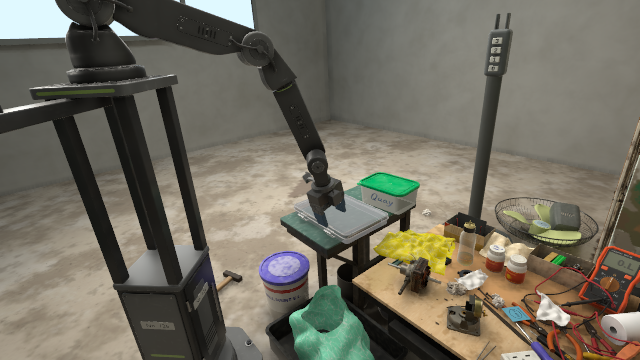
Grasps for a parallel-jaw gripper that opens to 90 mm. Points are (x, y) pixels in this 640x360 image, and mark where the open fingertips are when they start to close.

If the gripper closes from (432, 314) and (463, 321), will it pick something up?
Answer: No

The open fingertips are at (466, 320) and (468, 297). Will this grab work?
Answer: Yes

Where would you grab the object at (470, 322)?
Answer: [[463, 308], [485, 314]]

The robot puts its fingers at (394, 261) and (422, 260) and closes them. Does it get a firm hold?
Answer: No

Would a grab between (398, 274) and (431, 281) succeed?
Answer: Yes

